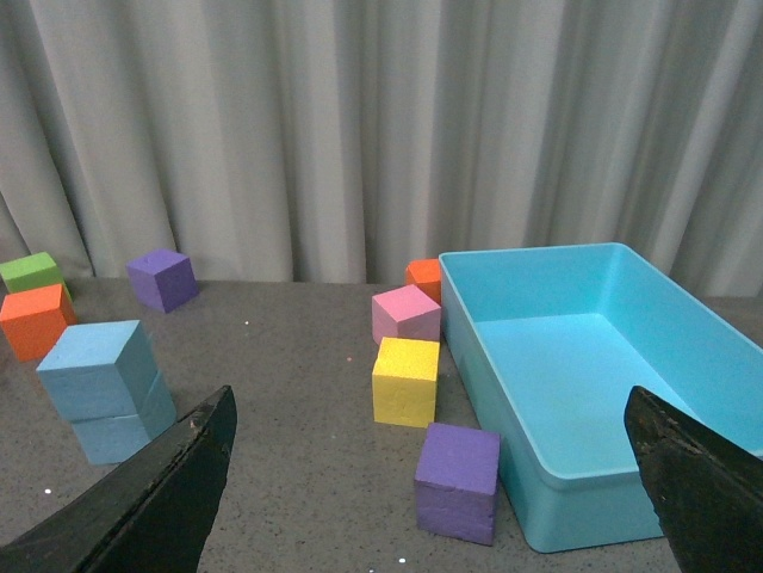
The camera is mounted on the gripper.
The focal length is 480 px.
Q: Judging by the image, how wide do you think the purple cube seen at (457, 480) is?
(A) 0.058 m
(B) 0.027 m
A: (A) 0.058 m
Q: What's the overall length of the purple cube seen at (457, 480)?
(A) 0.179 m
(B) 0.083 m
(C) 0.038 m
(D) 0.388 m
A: (B) 0.083 m
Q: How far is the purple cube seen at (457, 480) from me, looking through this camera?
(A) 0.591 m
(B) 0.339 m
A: (B) 0.339 m
